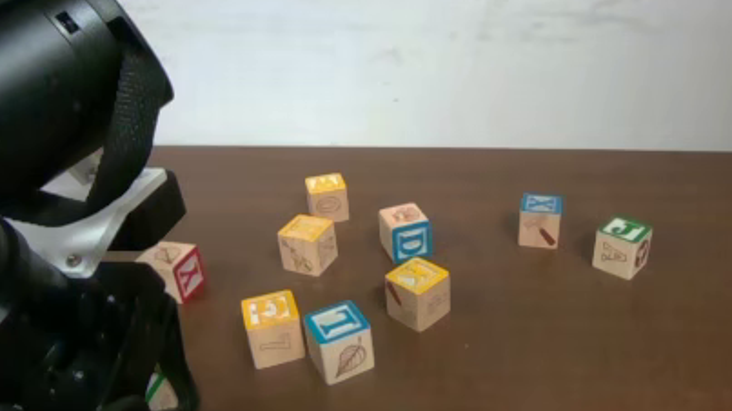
The width of the yellow-faced cube at (416, 280) is 4 centimetres.
The yellow-faced cube at (416, 280) is at a depth of 37 centimetres.
